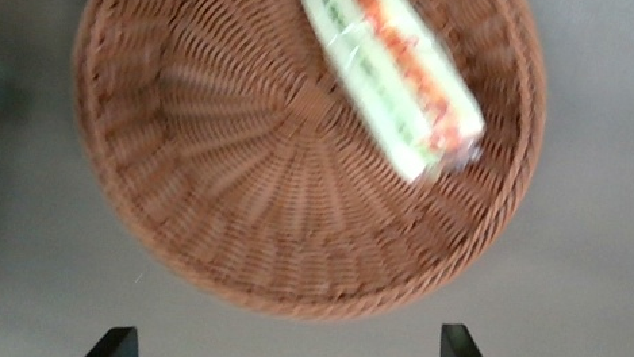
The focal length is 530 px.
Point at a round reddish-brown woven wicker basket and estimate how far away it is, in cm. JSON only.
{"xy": [198, 134], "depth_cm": 37.2}
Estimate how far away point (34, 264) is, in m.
0.427
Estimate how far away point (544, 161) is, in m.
0.388
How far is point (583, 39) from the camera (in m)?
0.361
